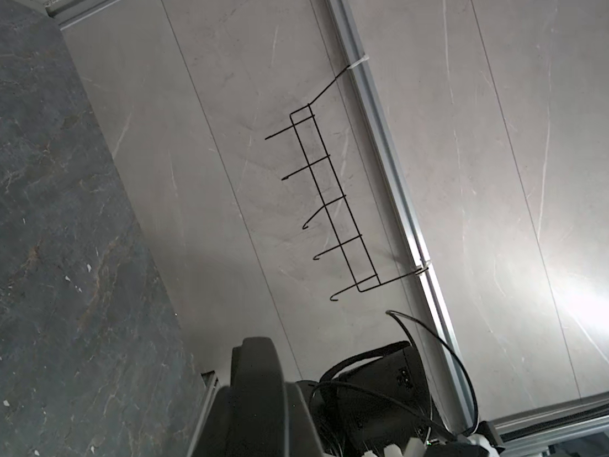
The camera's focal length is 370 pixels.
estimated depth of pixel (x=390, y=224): 732 millimetres
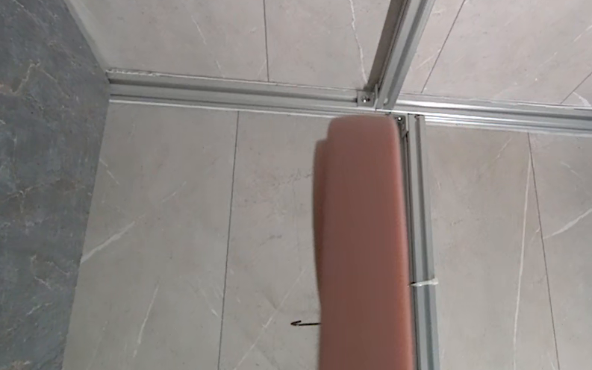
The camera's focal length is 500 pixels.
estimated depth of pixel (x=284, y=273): 757 millimetres
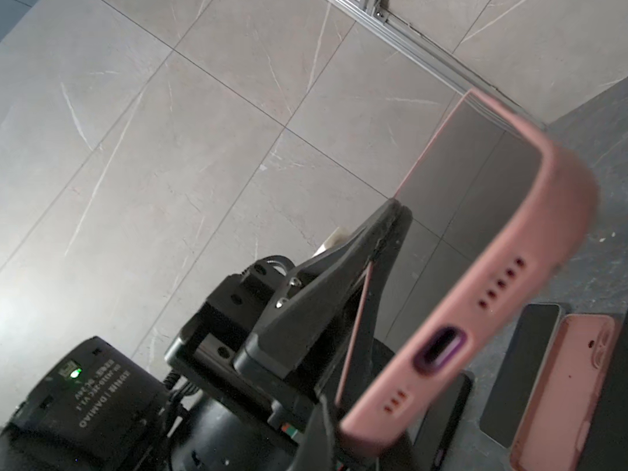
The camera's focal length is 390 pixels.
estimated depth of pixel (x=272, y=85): 760 millimetres
